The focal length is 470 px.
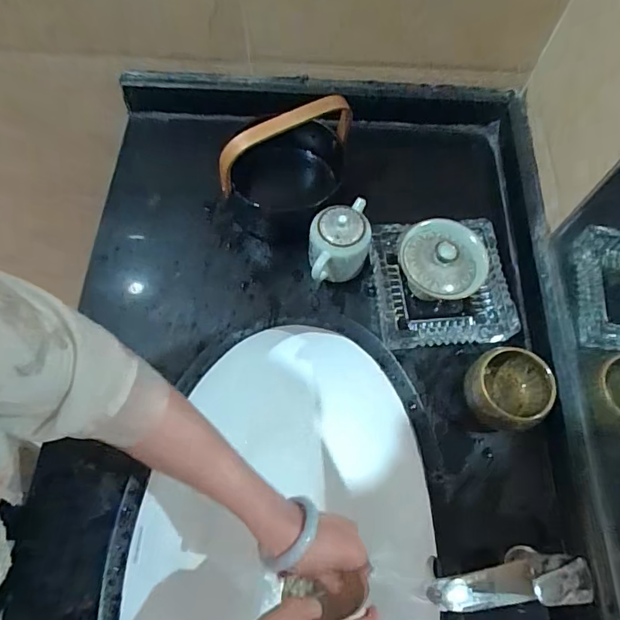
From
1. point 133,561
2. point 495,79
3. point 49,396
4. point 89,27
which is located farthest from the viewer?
point 495,79

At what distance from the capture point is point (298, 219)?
58.1cm

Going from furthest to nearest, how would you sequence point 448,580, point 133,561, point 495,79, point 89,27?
point 495,79, point 89,27, point 133,561, point 448,580

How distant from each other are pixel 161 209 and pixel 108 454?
12.78 inches

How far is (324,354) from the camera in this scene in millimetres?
610

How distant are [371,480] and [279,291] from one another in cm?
27.1

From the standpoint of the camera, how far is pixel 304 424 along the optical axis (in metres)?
0.633

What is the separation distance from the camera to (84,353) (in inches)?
13.36

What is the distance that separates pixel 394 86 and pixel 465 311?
1.083ft

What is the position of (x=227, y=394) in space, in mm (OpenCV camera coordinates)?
(-113, 115, 642)

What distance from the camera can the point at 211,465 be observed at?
1.280 ft

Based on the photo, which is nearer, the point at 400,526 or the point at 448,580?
the point at 448,580

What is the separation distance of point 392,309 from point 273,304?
0.142m

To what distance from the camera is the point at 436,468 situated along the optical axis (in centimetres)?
49.9

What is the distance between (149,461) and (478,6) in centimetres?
61.5

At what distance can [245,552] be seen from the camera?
0.584 metres

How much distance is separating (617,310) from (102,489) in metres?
0.619

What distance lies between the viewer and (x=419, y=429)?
1.695 ft

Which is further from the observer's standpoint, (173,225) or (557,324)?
(173,225)

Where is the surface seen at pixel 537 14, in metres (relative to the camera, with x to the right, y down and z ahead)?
(0.279, -0.362, 0.576)

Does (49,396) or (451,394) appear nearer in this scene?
(49,396)

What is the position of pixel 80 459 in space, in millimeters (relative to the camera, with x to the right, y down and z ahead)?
(-232, 151, 475)

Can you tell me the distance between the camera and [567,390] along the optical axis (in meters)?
0.480
